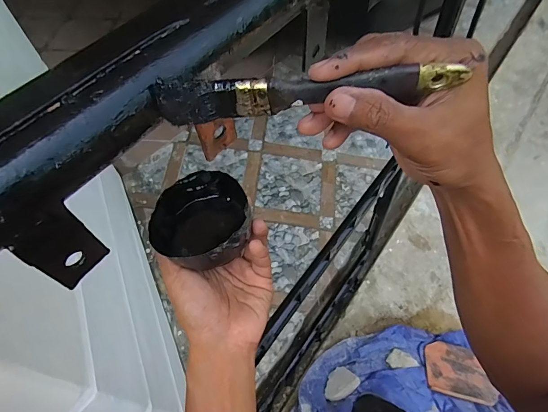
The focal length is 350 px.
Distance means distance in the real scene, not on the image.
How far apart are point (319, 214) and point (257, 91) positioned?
148.4cm

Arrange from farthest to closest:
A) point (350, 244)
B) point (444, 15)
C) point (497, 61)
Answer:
point (497, 61), point (350, 244), point (444, 15)

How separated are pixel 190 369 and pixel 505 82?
251.4cm

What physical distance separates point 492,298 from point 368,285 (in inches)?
50.95

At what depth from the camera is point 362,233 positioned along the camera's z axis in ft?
5.22

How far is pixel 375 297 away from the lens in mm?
1472

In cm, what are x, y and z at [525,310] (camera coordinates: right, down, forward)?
(19.3, 8.0, 27.1)

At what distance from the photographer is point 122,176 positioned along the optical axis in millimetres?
1644

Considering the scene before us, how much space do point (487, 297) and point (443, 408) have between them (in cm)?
121.9

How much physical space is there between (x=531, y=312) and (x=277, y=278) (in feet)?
4.18

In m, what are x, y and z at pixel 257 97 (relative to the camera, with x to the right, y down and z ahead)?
(-0.010, -0.063, 0.204)

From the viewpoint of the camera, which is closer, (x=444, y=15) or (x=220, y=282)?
(x=220, y=282)

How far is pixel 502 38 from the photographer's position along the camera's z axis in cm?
232.2

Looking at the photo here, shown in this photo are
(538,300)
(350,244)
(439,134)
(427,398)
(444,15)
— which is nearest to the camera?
(439,134)

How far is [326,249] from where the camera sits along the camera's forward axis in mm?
895

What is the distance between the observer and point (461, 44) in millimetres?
193

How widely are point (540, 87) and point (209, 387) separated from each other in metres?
2.50

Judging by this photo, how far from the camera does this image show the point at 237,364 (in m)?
0.29

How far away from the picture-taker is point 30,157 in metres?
0.18

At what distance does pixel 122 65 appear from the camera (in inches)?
8.26

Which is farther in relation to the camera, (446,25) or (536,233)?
(536,233)

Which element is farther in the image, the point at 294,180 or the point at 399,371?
the point at 294,180

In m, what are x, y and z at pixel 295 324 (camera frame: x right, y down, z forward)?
(0.087, 0.481, 1.435)
